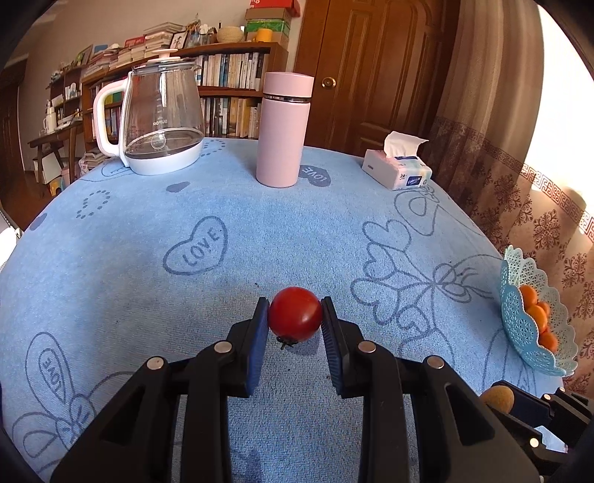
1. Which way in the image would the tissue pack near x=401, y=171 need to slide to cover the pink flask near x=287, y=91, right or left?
left
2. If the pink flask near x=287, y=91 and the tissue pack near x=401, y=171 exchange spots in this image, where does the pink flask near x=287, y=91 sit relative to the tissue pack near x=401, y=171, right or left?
right
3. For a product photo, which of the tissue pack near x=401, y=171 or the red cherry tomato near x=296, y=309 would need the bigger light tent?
the tissue pack
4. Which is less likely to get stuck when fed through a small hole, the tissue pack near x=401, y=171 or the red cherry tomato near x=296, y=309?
the red cherry tomato
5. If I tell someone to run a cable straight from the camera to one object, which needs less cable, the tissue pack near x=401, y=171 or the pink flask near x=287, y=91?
the pink flask
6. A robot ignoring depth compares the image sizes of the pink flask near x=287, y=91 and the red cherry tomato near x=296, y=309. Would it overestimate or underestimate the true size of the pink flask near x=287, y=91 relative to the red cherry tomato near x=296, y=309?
underestimate
